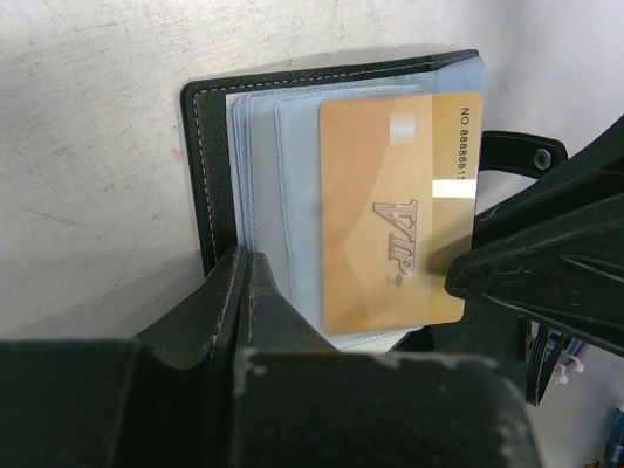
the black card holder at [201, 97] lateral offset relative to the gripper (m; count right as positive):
-0.012
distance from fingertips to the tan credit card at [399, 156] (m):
0.061
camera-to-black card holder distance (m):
0.132
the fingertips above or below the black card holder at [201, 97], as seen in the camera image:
below
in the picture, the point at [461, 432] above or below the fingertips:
below
